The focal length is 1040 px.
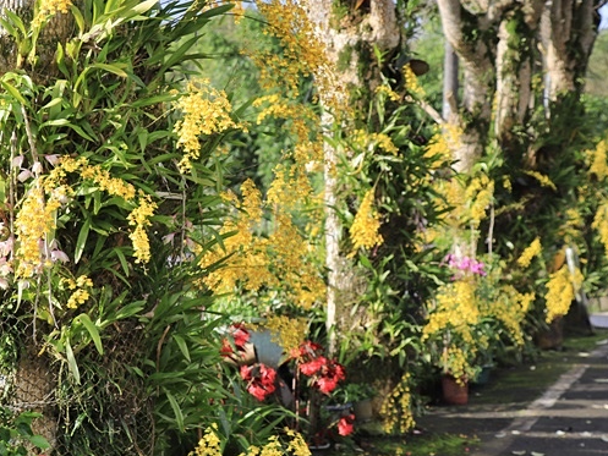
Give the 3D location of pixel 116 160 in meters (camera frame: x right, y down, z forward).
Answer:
(-0.69, -0.25, 3.81)

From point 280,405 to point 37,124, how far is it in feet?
9.87

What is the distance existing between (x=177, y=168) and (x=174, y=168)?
0.06m

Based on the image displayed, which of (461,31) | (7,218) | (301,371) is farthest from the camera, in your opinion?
(461,31)

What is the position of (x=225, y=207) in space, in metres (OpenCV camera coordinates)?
(-0.34, -0.09, 4.49)

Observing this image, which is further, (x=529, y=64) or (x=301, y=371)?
(x=529, y=64)

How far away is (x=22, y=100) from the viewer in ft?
12.4

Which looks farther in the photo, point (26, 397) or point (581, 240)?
point (581, 240)

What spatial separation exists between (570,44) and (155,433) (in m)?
9.85

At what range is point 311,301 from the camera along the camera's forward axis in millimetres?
6221

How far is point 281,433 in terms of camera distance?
20.7ft

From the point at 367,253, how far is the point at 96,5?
3726 mm

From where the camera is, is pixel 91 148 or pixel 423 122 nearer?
pixel 91 148

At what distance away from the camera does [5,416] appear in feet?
12.3

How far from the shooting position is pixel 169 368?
4223mm

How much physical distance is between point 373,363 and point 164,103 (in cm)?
362

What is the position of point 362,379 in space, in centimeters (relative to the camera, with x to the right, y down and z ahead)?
(41, 106, 726)

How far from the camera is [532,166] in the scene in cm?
1135

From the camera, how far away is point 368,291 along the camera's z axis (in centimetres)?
730

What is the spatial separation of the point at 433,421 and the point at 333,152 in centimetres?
231

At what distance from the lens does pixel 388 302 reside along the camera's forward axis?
7244 millimetres

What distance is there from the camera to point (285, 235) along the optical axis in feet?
16.6

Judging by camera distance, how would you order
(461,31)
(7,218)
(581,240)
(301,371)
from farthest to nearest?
(581,240) > (461,31) > (301,371) > (7,218)
